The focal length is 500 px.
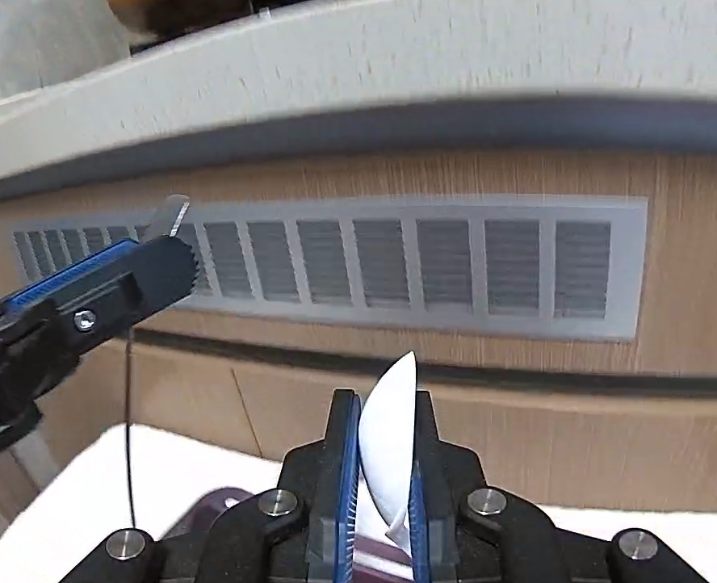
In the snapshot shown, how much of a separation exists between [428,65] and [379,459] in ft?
0.564

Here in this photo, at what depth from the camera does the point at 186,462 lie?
0.419 m

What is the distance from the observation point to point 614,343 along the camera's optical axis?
25.2 cm

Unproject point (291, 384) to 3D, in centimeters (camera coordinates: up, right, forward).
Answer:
(-7.0, -5.0, 36.8)

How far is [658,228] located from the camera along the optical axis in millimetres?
216

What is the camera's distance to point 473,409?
0.312 meters

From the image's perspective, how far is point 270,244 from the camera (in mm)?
313

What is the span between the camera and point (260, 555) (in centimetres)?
6.9

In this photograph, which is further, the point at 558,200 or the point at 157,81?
the point at 157,81

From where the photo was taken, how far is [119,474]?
16.01 inches

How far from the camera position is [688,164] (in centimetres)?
19.6

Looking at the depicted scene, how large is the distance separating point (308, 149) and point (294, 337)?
131 millimetres

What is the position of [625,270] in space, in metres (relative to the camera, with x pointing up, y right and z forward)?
(0.010, 0.138, 0.232)

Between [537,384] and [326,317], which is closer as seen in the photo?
[537,384]

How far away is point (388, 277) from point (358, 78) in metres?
0.117

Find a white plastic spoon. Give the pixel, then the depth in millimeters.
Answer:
[395,439], 104 millimeters

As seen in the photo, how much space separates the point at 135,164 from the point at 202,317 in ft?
0.417

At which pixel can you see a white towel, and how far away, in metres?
(78, 504), 0.369 metres

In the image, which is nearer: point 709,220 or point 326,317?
point 709,220
